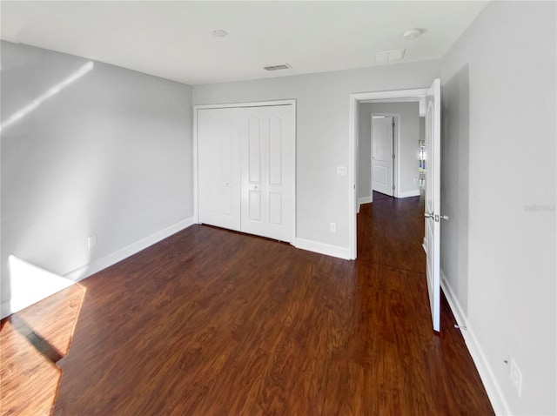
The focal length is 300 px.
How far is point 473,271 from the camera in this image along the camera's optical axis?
2164 mm

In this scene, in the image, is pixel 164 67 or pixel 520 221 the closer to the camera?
pixel 520 221

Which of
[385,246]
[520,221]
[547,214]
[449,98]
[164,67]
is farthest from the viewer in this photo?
[385,246]

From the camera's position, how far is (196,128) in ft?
16.5

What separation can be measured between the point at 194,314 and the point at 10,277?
5.54ft

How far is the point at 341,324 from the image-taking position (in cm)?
246

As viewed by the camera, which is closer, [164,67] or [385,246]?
[164,67]

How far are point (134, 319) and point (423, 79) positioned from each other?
3.76m

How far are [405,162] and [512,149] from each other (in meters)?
6.65

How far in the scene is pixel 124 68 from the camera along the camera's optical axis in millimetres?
3674

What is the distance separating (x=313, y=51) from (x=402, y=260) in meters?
2.66

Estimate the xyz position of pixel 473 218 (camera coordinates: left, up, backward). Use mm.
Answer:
(-1389, -78, -2139)

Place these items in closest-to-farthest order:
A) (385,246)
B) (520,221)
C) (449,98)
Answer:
1. (520,221)
2. (449,98)
3. (385,246)

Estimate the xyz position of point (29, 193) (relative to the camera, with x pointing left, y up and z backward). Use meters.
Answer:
(2.31, 0.13, -2.78)

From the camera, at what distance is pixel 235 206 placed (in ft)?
16.1

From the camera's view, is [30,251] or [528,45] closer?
[528,45]

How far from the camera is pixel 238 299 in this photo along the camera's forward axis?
287 centimetres

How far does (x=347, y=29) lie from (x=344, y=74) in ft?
4.31

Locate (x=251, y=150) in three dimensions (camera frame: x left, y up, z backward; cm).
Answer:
(42, 89, -460)

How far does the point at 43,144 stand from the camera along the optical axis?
9.41 ft

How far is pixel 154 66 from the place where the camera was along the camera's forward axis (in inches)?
142

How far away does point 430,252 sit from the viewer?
267 cm

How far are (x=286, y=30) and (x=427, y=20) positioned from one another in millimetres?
1063
